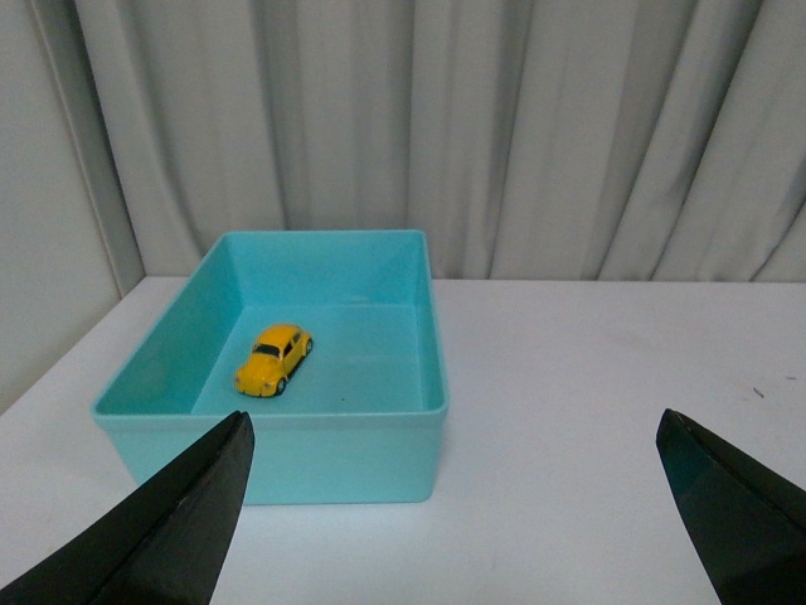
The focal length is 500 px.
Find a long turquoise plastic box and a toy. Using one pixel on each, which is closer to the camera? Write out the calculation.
Long turquoise plastic box: pixel (368, 320), depth ≈ 60.9 cm
Toy: pixel (283, 345), depth ≈ 48.5 cm
Depths: 48.5 < 60.9
Answer: toy
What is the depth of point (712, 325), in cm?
61.6
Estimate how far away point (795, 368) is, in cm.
54.3
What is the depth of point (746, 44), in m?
0.533
